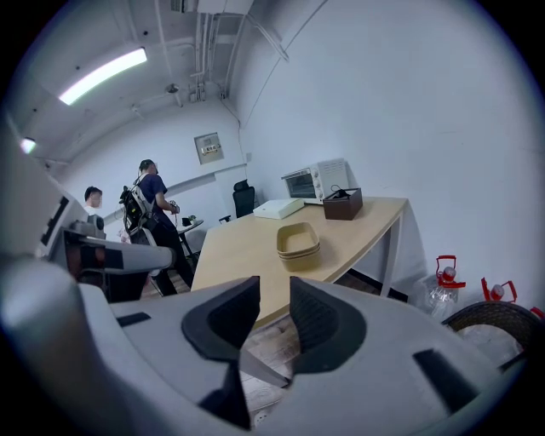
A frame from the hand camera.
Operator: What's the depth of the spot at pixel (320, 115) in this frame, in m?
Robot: ~0.784m
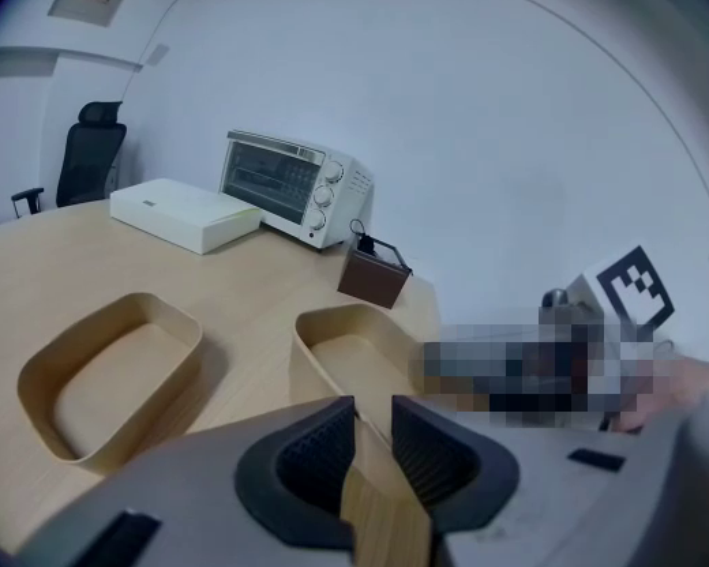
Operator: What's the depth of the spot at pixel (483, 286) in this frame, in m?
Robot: ~0.699m
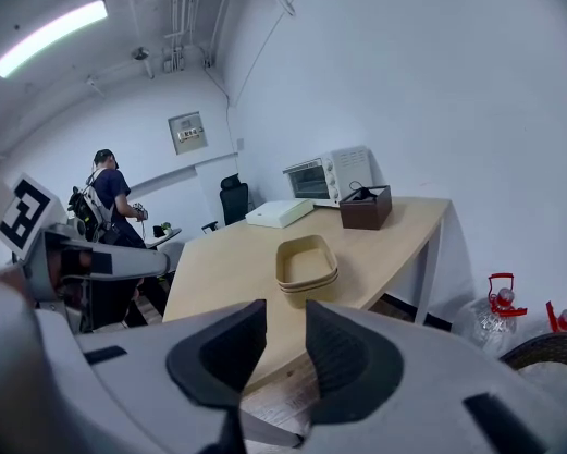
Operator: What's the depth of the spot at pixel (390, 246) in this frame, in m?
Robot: ~0.378m
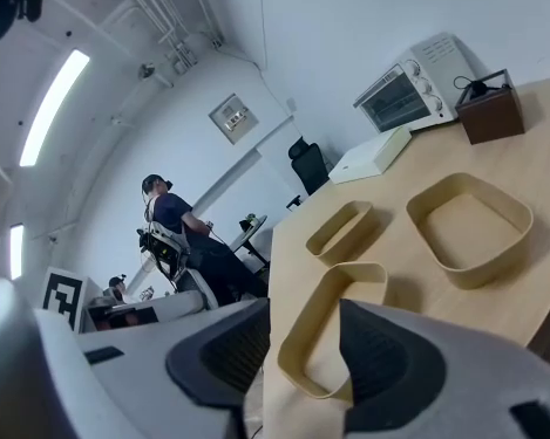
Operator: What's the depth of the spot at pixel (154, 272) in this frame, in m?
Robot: ~2.783m
